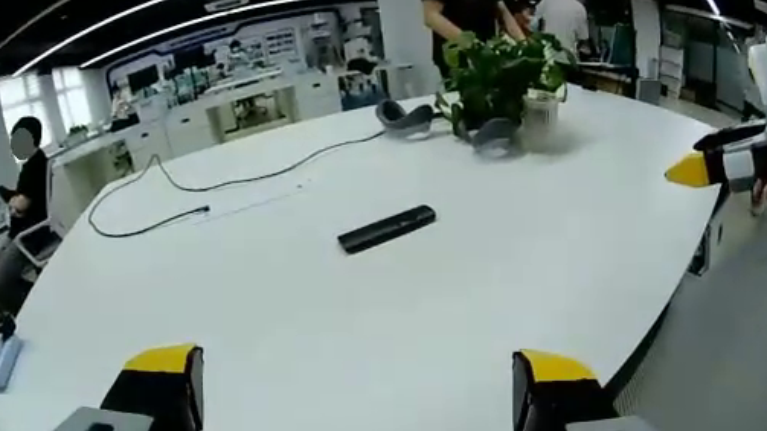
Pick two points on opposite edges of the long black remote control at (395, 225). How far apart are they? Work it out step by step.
Actual size ≈ 14.8 cm
Edges: (342, 246), (434, 211)
Apparent size = √((434 - 342)² + (246 - 211)²) = 98 px
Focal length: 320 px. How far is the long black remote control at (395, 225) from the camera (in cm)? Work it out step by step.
Depth = focal length × actual size / apparent size = 320 × 14.8 / 98 = 48.3 cm
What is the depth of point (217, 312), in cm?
34.7
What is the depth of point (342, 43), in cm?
320.3
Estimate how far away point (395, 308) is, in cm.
33.3
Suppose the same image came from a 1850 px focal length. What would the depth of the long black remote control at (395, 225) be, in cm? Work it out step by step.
Depth = focal length × actual size / apparent size = 1850 × 14.8 / 98 = 279.4 cm
